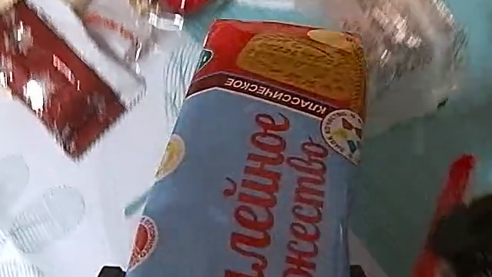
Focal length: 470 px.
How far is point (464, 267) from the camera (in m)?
0.185
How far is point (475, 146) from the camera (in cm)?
27.2
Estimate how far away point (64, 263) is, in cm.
21.2
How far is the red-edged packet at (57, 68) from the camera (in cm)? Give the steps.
Real size ≈ 4.7 cm
Edge pixels: (21, 102), (91, 37)
Size in pixels = √((91 − 21)² + (102 − 37)²) = 96 px
Depth = focal length × real size / size in pixels = 470 × 4.7 / 96 = 23.0 cm
